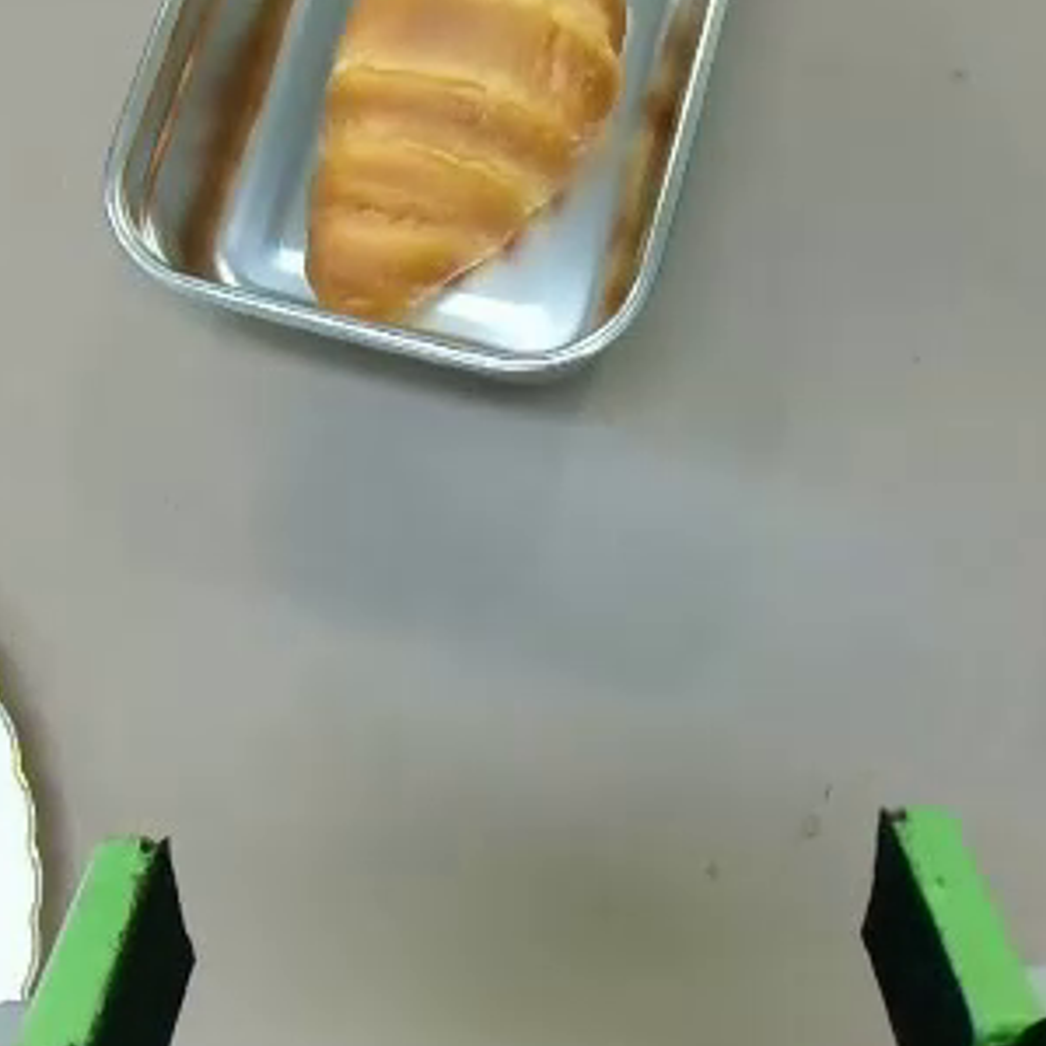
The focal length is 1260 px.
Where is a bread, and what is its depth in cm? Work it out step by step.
Location: (467, 71)
Opposite edges: (341, 41), (611, 115)
Size in the image = √((611 - 341)² + (115 - 41)²) = 280 px
Actual size ≈ 7.0 cm
Distance from the camera = focal length × actual size / size in the image = 1260 × 7.0 / 280 = 31.5 cm
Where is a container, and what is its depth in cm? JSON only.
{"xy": [204, 96], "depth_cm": 30.7}
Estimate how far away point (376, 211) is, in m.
0.298
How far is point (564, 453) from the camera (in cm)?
32.0
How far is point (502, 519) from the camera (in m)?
0.319
